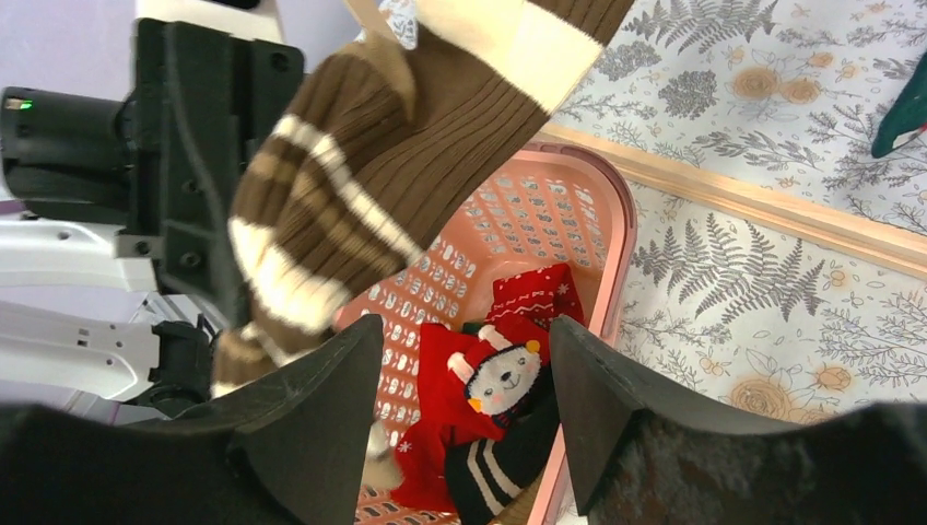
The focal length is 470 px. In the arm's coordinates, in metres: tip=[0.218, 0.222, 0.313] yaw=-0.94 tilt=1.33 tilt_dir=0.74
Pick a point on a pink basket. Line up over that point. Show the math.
Pink basket: at (546, 216)
Spot straight below the gripper: (617, 426)
Offset right in the image ≈ -0.022 m
Offset up in the image ≈ 0.157 m
Image right, in the arm's axes = (cos(yaw), sin(yaw)) = (cos(-0.94), sin(-0.94)) = (0.590, -0.808)
Image up, in the arm's axes = (-sin(yaw), cos(yaw)) = (0.808, 0.590)
Move = offset right × image right + offset up × image up = -0.022 × (0.590, -0.808) + 0.157 × (0.808, 0.590) = (0.114, 0.110) m
Goal = tip + move = (0.218, 0.222) + (0.114, 0.110) = (0.332, 0.332) m
Distance to move = √(0.114² + 0.110²) = 0.158 m
Lined up before moving (within 0.02 m)? 0.158 ≥ 0.02, so no
